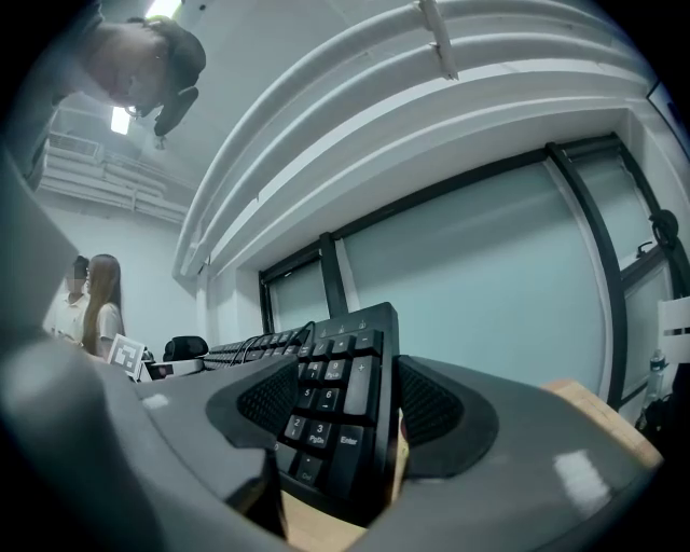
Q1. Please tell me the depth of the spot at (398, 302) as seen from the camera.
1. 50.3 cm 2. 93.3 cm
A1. 2.

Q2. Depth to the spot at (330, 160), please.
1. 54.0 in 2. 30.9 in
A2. 2.

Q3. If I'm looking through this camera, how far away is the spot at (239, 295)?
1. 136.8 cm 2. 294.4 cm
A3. 1.

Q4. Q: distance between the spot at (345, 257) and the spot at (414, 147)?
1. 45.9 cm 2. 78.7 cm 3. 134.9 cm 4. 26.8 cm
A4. 2.

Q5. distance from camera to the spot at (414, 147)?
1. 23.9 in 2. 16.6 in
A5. 1.

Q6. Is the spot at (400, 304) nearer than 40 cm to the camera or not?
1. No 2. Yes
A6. 1.

